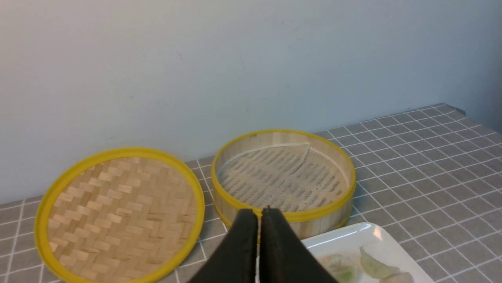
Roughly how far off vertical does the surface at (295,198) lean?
89 deg
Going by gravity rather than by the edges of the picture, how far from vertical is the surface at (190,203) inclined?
65 deg
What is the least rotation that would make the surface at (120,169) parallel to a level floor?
29 deg
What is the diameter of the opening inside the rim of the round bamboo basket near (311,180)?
247 mm
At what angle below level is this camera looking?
33 deg
